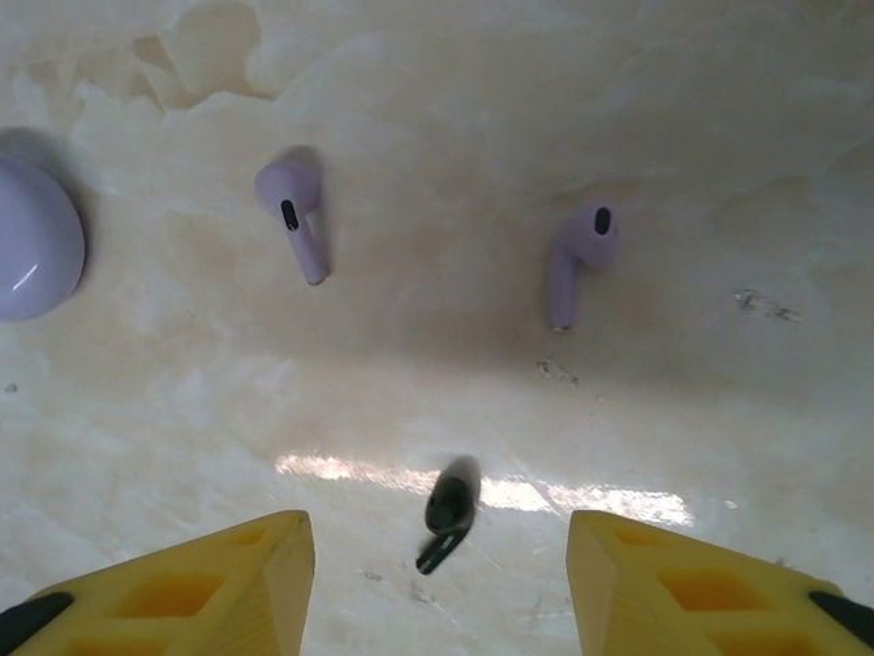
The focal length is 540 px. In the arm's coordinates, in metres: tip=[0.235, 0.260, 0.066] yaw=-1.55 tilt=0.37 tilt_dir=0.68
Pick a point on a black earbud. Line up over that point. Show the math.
Black earbud: at (449, 504)
Where the gripper would land: (486, 428)
Error right in the image: about -0.008 m
Error up in the image: about -0.019 m
Image right, in the arm's axes = (cos(yaw), sin(yaw)) = (cos(-1.55), sin(-1.55)) = (0.021, -1.000)
Image up, in the arm's axes = (-sin(yaw), cos(yaw)) = (1.000, 0.021)
Move = error right * image right + error up * image up = -0.008 * (0.021, -1.000) + (-0.019) * (1.000, 0.021) = (-0.019, 0.008) m
Goal = tip + move = (0.235, 0.260) + (-0.019, 0.008) = (0.216, 0.268) m
Length of the move = sqrt((-0.019)^2 + 0.008^2) = 0.021 m
Lined up already (within 0.02 m)? 0.021 >= 0.02, so no
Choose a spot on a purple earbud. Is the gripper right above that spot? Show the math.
Purple earbud: at (298, 208)
Where the gripper would land: (486, 428)
Error right in the image: about -0.048 m
Error up in the image: about 0.059 m
Image right, in the arm's axes = (cos(yaw), sin(yaw)) = (cos(-1.55), sin(-1.55)) = (0.021, -1.000)
Image up, in the arm's axes = (-sin(yaw), cos(yaw)) = (1.000, 0.021)
Move = error right * image right + error up * image up = -0.048 * (0.021, -1.000) + 0.059 * (1.000, 0.021) = (0.058, 0.049) m
Goal = tip + move = (0.235, 0.260) + (0.058, 0.049) = (0.293, 0.309) m
Length of the move = sqrt(0.058^2 + 0.049^2) = 0.076 m
Lined up (within 0.02 m)? 0.076 >= 0.02, so no
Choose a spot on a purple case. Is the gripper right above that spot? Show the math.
Purple case: at (34, 239)
Where the gripper would land: (486, 428)
Error right in the image: about -0.125 m
Error up in the image: about 0.052 m
Image right, in the arm's axes = (cos(yaw), sin(yaw)) = (cos(-1.55), sin(-1.55)) = (0.021, -1.000)
Image up, in the arm's axes = (-sin(yaw), cos(yaw)) = (1.000, 0.021)
Move = error right * image right + error up * image up = -0.125 * (0.021, -1.000) + 0.052 * (1.000, 0.021) = (0.049, 0.126) m
Goal = tip + move = (0.235, 0.260) + (0.049, 0.126) = (0.284, 0.386) m
Length of the move = sqrt(0.049^2 + 0.126^2) = 0.135 m
Lined up (within 0.02 m)? 0.135 >= 0.02, so no
